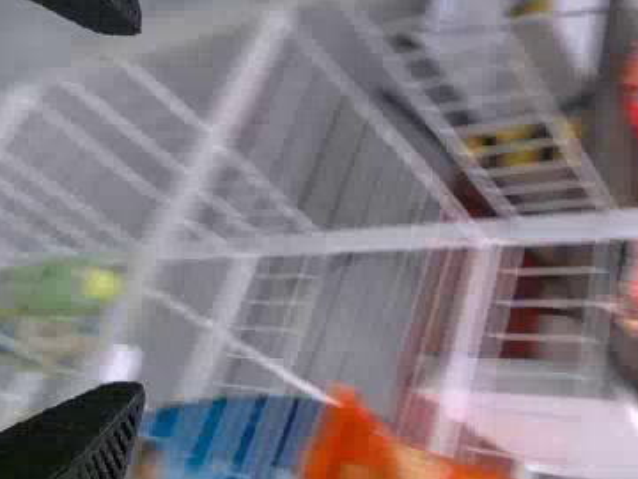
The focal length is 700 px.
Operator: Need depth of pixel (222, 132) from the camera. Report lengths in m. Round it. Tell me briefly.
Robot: Pixel (222, 132) appears at a camera distance of 0.34 metres.
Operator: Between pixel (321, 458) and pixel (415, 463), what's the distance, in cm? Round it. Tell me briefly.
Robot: The straight-line distance between pixel (321, 458) and pixel (415, 463) is 5 centimetres.
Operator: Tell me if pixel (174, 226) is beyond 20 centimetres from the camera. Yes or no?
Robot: yes
